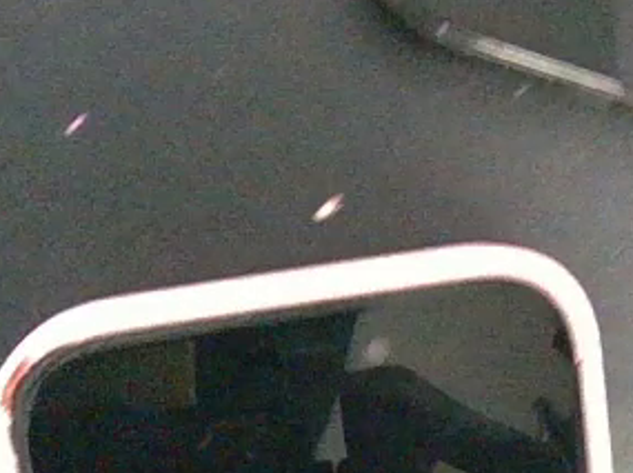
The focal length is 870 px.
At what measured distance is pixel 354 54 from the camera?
0.379 ft

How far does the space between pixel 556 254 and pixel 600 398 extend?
0.021 m

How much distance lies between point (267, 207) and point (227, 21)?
0.074 feet

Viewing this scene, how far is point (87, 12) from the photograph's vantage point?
10.8 cm

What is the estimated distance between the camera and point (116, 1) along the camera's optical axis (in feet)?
0.356

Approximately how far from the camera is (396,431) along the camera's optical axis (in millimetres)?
110

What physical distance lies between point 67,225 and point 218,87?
0.080 feet

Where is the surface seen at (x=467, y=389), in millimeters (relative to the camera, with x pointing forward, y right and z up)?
(112, 20, -20)

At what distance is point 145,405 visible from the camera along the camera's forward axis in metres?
0.103

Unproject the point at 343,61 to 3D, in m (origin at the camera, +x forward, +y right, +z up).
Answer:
(0.115, 0.004, 0.022)

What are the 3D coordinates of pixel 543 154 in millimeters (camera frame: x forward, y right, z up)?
(122, 32, 11)

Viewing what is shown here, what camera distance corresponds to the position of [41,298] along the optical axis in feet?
0.351

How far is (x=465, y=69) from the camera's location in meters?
0.119

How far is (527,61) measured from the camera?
0.385 ft

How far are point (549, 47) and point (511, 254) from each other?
0.092ft

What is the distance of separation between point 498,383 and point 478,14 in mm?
48

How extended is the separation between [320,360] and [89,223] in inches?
1.25

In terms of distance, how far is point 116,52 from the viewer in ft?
0.356
